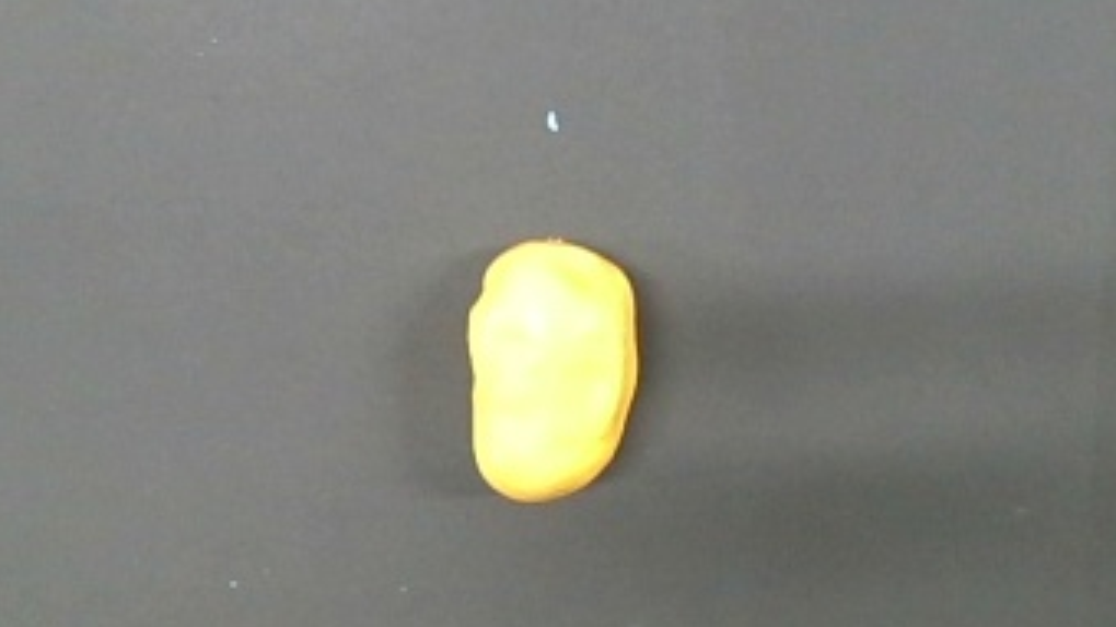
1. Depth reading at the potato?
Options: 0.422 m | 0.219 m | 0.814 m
0.422 m
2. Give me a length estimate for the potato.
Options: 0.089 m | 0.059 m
0.089 m
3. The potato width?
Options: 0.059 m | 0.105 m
0.059 m
